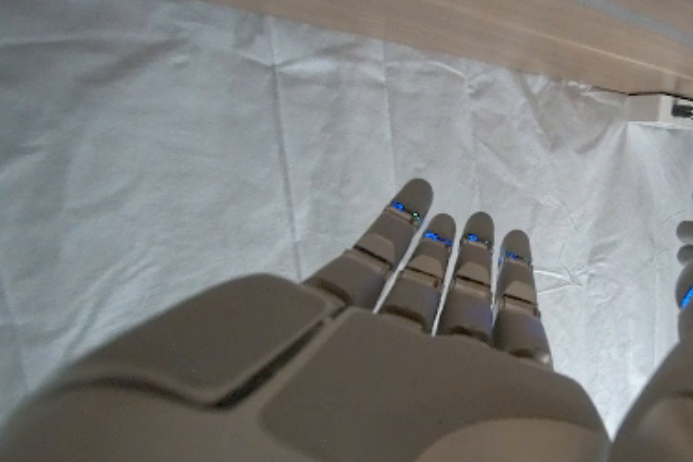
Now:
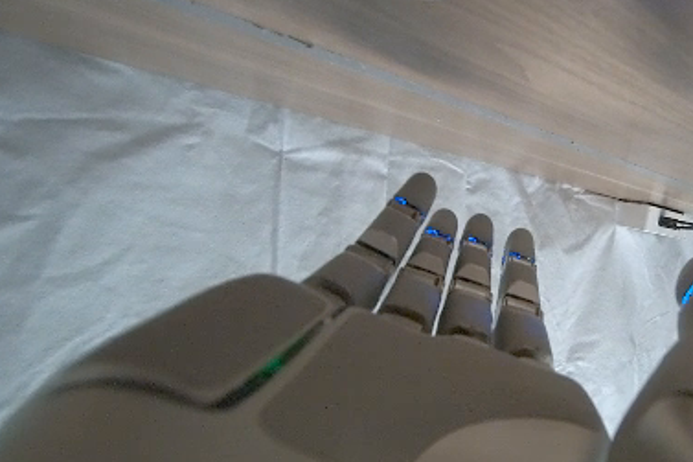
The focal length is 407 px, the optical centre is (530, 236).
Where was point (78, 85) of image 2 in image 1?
[49, 4]
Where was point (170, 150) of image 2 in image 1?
[159, 70]
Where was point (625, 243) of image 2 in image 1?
[638, 141]
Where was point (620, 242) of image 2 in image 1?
[632, 139]
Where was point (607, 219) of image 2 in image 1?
[617, 116]
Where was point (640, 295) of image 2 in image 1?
[657, 193]
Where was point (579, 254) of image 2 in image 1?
[592, 154]
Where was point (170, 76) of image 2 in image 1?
out of view
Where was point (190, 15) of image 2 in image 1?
out of view
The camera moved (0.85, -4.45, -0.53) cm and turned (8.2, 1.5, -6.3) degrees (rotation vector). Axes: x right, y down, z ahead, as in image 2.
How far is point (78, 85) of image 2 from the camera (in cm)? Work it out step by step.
Same point in image 1: (49, 4)
Lens distortion: small, but non-square pixels can throw off triangulation
Depth ≈ 32.6 cm
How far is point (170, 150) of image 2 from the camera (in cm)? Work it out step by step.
Same point in image 1: (159, 70)
Lens distortion: small, but non-square pixels can throw off triangulation
Depth ≈ 36.6 cm
